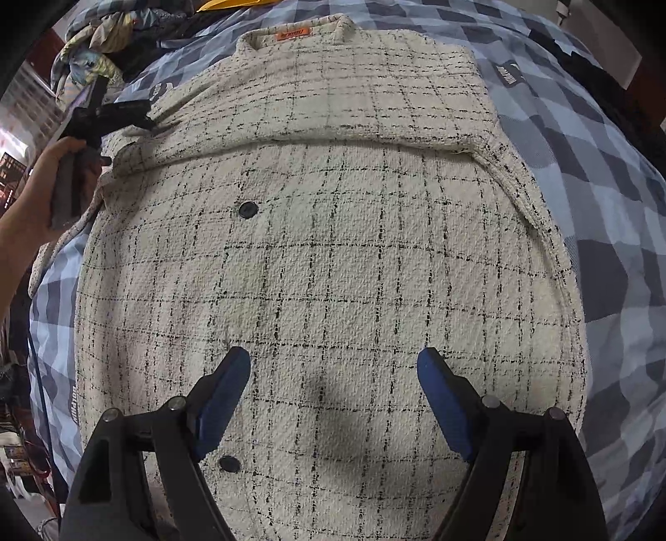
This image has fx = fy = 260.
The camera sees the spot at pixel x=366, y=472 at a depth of 14 cm.
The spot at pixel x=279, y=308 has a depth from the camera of 17 cm.
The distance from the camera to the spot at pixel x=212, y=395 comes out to 8 cm.
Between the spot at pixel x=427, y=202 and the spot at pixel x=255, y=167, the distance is 15 cm.
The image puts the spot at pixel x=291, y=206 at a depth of 19 cm.
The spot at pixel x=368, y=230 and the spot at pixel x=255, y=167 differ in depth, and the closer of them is the spot at pixel x=368, y=230.
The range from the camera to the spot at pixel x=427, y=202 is 17 cm.
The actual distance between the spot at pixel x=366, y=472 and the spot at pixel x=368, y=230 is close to 17 cm.
